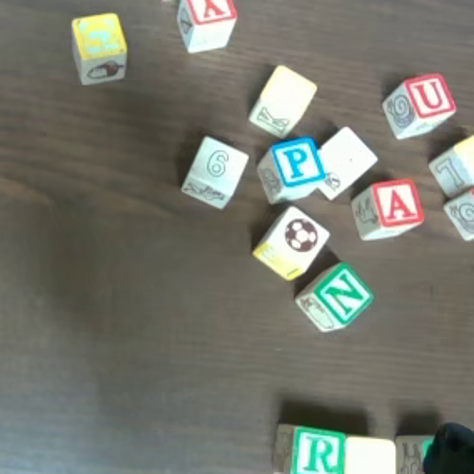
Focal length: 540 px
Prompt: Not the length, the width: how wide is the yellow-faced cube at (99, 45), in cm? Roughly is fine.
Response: 3 centimetres

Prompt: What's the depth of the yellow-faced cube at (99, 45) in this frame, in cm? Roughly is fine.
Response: 34 centimetres

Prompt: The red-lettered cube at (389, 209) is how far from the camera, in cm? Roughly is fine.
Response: 34 centimetres

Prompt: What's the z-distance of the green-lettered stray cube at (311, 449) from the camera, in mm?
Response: 299 millimetres

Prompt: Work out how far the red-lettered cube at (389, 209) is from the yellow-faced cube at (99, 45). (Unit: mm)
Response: 209 millimetres

